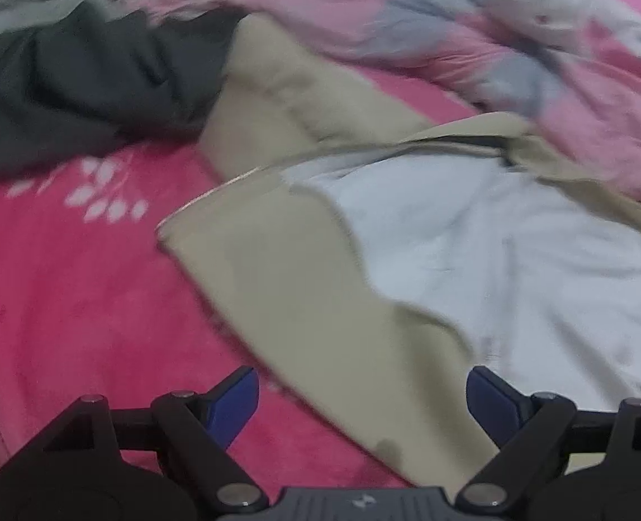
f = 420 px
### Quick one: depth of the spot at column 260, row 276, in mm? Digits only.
230

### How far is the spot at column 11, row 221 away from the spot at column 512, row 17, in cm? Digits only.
82.3

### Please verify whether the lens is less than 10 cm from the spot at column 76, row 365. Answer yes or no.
no

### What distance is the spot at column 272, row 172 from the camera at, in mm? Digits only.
266

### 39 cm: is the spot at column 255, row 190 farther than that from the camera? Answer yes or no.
no

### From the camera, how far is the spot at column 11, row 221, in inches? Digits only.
8.0

